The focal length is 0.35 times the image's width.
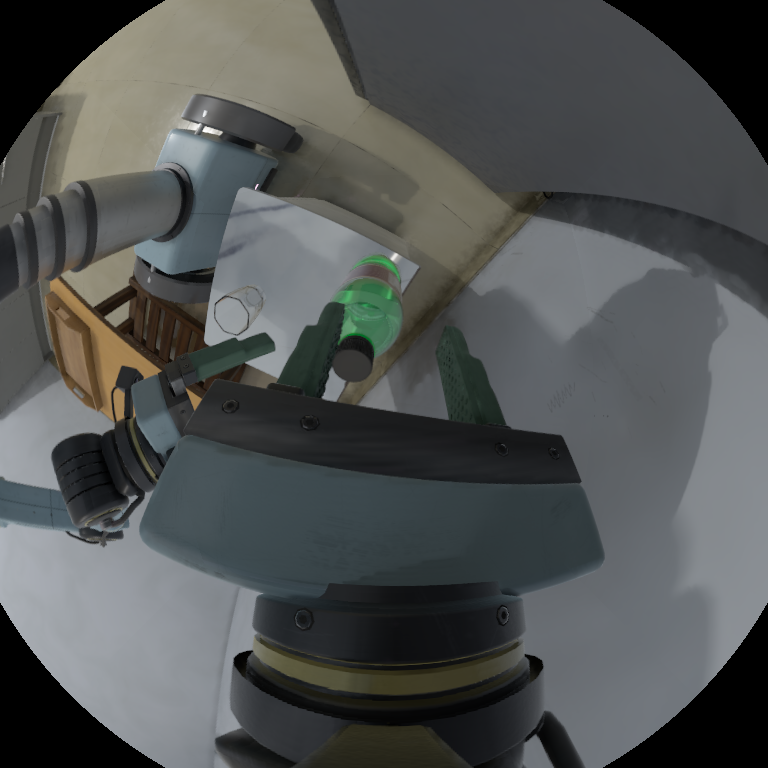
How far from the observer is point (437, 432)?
0.066 m

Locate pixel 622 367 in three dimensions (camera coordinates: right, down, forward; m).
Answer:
(0.300, -0.021, 0.240)

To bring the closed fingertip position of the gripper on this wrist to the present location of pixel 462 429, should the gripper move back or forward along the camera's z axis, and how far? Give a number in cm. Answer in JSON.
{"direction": "back", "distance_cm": 8.0}

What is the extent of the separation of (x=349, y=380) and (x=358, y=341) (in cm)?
3.1

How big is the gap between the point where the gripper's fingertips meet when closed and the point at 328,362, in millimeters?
55

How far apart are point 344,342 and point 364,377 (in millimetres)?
31

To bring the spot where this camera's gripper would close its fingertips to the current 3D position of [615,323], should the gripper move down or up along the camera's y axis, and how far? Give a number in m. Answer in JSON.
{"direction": "up", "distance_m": 0.054}

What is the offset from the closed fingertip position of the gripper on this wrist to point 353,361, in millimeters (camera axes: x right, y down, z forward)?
(-27, 15, 45)

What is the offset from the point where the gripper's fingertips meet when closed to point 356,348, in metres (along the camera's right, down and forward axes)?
(-0.025, 0.006, 0.041)

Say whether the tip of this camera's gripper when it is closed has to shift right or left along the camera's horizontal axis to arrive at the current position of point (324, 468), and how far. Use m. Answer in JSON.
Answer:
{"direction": "left", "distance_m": 0.017}

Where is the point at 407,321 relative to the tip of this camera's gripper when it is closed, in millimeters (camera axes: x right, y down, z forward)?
(80, -193, 789)

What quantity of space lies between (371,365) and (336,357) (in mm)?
26

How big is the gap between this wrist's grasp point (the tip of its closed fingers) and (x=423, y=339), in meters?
0.707

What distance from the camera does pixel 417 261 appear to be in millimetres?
801

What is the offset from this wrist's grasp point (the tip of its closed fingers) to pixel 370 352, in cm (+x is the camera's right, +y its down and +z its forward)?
(-1.5, 0.8, 4.9)

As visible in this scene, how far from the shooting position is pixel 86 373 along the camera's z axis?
22.72 inches

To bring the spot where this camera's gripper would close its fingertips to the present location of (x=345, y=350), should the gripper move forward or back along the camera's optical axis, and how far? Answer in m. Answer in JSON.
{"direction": "forward", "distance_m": 0.039}

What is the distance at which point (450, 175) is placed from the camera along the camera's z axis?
0.615 meters

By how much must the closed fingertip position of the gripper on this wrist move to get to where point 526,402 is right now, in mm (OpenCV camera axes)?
(213, 60, 218)

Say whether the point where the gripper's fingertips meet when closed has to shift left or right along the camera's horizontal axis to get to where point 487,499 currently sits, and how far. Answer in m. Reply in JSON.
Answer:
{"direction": "right", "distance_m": 0.018}
